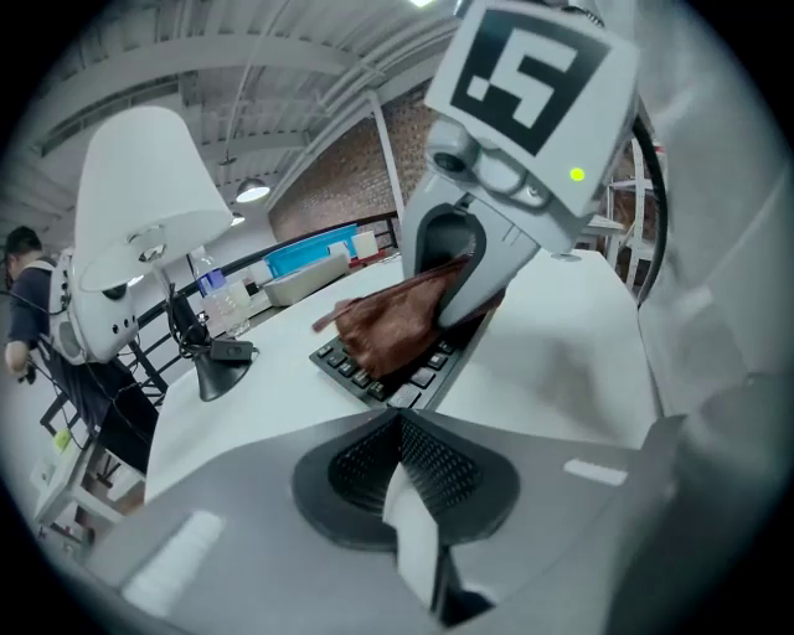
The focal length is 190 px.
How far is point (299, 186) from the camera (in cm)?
334.0
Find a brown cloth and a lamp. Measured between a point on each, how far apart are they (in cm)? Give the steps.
Brown cloth: at (387, 328), depth ≈ 12.5 cm
Lamp: at (252, 190), depth ≈ 201.2 cm
Difference in the image plane ≈ 280.6 cm
Depth difference = 201.2 - 12.5 = 188.7 cm
Straight-line distance = √(difference in the image plane² + depth difference²) = √(280.6² + 188.7²) = 338.1 cm
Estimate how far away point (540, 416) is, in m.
0.095
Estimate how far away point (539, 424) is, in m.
0.091
